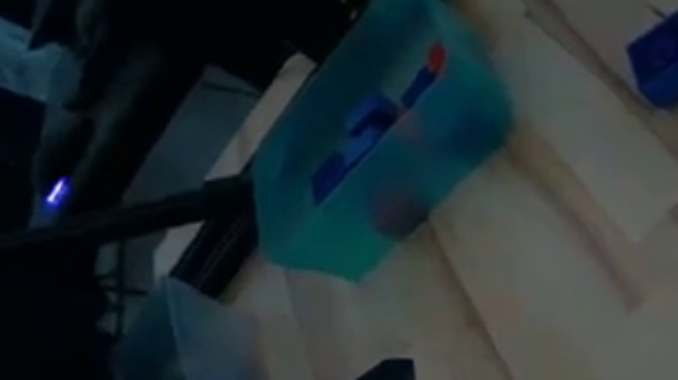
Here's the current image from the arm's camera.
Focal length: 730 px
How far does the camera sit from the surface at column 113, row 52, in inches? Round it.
41 in

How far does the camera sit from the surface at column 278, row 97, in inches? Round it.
30 in

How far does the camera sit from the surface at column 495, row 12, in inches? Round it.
20 in

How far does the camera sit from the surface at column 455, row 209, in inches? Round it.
18 in

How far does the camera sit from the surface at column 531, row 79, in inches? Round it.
18 in

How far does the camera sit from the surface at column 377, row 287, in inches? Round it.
19 in

